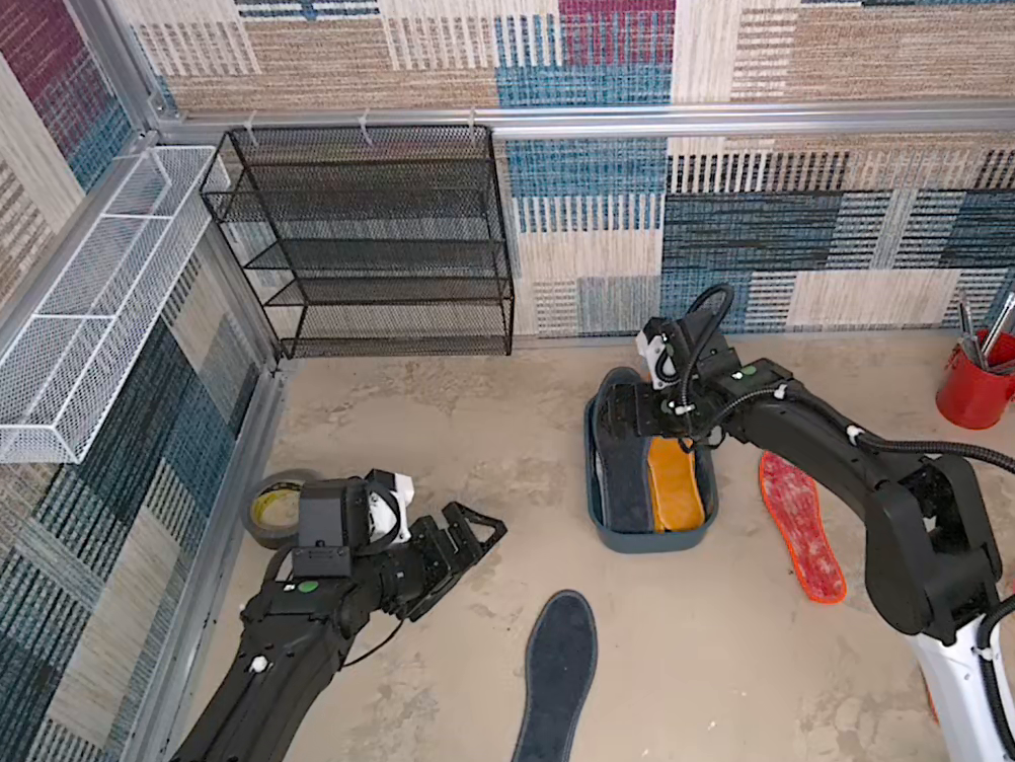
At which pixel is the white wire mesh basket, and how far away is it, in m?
(57, 383), 0.730 m
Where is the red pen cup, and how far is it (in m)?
(980, 380), 1.050 m
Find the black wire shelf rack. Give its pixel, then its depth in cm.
(350, 234), 110.5 cm
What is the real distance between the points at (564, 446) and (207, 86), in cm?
63.6
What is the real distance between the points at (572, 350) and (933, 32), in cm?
65.6
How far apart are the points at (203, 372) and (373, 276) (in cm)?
27.5
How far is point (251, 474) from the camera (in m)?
1.105
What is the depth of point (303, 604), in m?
0.602
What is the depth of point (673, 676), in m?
0.898
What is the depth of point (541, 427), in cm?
112.9
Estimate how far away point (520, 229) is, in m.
1.114
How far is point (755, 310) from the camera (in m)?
1.248
